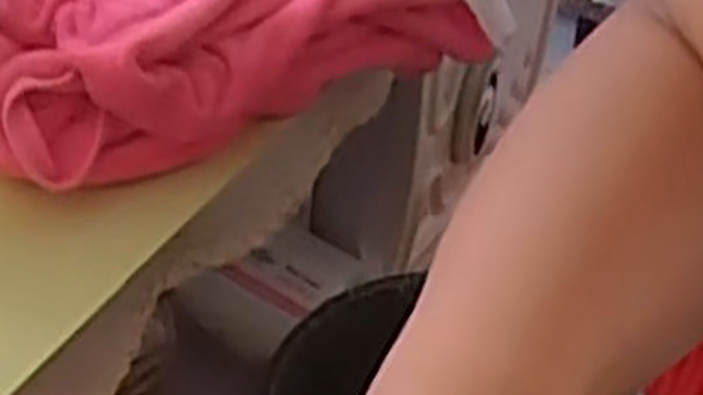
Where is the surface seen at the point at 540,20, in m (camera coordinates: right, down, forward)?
(0.151, -0.143, 0.971)

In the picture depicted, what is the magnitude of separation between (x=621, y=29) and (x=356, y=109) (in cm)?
23.1

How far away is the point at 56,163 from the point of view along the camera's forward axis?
0.474 m

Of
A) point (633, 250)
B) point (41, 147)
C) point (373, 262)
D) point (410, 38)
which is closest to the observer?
point (633, 250)

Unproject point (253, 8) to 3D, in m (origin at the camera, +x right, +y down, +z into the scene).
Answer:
(-0.042, -0.082, 0.508)

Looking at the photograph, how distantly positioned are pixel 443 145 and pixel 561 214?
557 mm

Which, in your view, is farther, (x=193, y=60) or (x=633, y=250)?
(x=193, y=60)

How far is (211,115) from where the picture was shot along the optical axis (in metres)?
0.484

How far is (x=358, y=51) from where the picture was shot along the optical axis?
0.542 meters

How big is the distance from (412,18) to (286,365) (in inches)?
11.18

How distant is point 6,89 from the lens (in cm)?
47.1

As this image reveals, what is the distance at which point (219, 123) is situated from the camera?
0.492m

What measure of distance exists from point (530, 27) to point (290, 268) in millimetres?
277

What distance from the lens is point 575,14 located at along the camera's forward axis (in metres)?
1.364

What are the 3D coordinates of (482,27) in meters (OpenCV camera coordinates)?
(0.064, -0.083, 0.589)

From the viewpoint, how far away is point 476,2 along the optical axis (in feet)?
1.895

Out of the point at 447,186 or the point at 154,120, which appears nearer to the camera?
the point at 154,120

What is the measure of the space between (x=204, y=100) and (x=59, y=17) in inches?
3.05

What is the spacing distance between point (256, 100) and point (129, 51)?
0.081 meters

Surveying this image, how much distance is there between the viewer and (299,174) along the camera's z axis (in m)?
0.576

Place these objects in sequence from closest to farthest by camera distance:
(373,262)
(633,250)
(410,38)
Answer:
1. (633,250)
2. (410,38)
3. (373,262)

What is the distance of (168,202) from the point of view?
50.3 centimetres
